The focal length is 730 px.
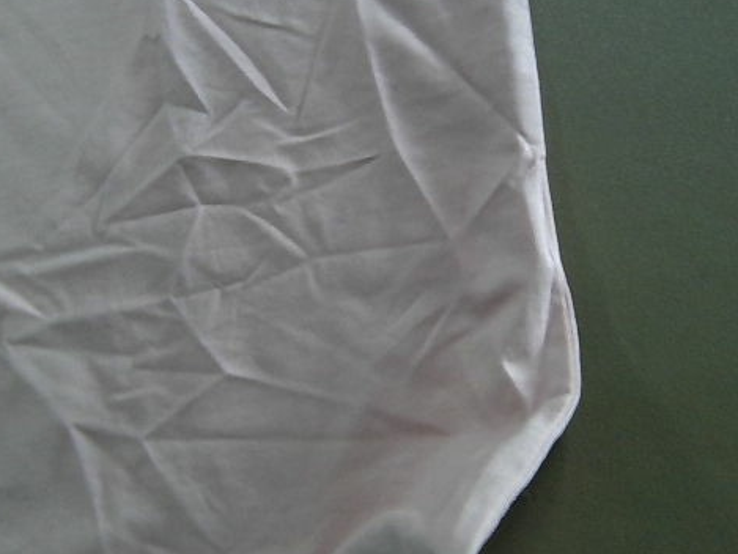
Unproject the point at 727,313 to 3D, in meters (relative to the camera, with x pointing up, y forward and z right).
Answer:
(-0.010, 0.190, 0.094)

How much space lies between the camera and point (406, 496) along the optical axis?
0.201 m

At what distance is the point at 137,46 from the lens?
0.227 m

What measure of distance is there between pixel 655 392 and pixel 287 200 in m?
0.115

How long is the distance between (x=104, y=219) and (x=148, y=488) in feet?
0.268

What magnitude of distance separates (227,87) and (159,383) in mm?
91

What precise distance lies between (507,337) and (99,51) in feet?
0.506

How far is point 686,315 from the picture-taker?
19.2cm

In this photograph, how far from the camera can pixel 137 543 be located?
21.8 cm

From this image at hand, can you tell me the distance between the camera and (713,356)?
19.0 cm

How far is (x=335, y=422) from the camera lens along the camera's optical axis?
0.209m

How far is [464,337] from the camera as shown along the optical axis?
0.663ft

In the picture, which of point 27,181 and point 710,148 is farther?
point 27,181

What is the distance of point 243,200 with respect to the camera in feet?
0.713

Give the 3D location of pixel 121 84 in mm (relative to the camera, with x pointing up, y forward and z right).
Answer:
(60, 227, -77)

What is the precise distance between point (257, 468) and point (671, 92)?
0.157 m

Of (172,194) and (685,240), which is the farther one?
(172,194)

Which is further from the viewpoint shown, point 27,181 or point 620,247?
point 27,181

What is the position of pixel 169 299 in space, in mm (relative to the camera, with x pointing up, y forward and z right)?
(-7, 220, -60)

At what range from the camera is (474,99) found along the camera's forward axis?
0.674 feet

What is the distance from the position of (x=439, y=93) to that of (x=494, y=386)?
3.32 inches
